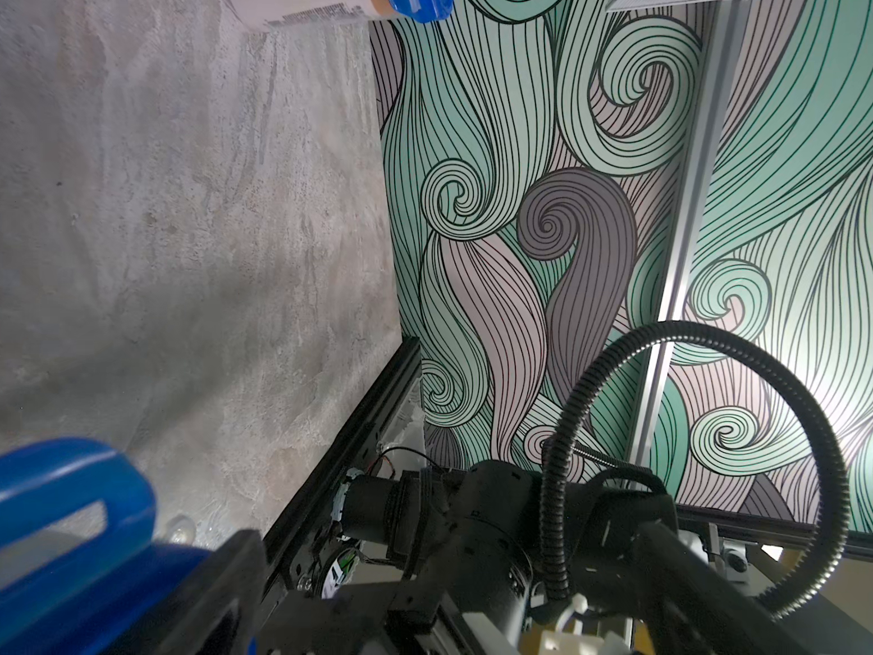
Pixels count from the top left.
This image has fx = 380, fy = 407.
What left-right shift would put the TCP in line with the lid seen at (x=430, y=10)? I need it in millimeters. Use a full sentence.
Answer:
Seen from the wrist camera, the lid seen at (x=430, y=10) is offset from the fingertips by 10mm left.
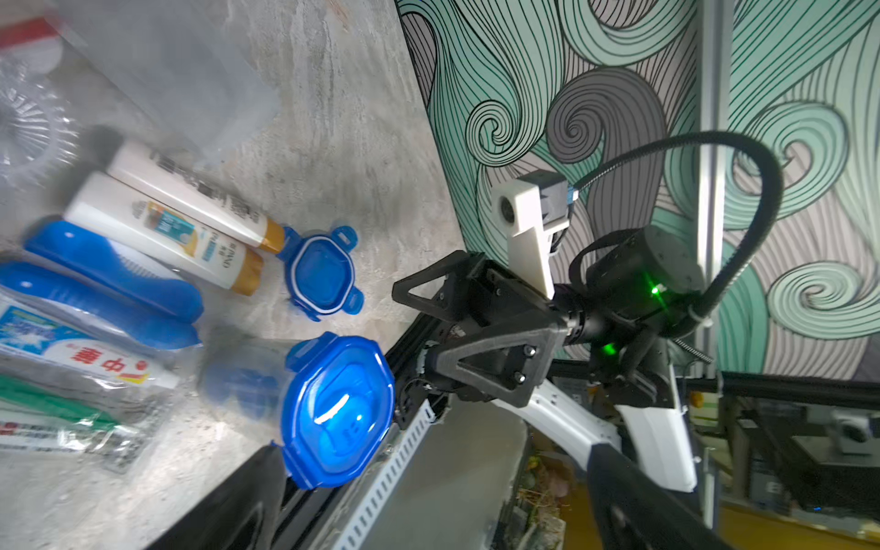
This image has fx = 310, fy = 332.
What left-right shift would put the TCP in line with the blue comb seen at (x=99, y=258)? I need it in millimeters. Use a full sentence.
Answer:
Seen from the wrist camera, the blue comb seen at (x=99, y=258) is offset from the fingertips by 230mm left.
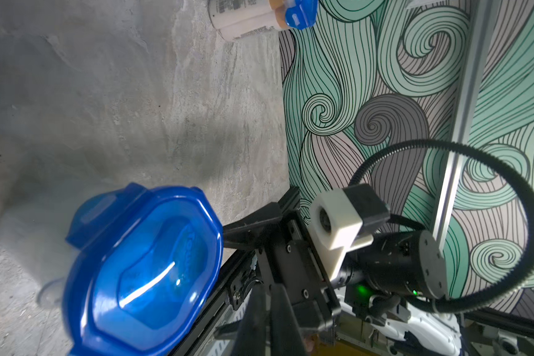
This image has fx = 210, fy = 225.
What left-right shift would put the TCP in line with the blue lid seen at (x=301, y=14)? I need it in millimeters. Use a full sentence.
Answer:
Seen from the wrist camera, the blue lid seen at (x=301, y=14) is offset from the fingertips by 42mm right.
